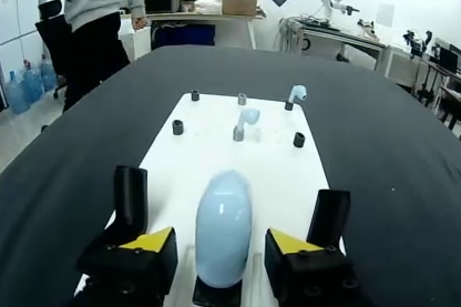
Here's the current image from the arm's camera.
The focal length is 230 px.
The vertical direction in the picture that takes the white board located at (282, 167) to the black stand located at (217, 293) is down.
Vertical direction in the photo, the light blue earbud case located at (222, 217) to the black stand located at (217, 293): down.
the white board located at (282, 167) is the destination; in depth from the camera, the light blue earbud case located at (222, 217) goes farther
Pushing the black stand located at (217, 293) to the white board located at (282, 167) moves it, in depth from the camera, farther
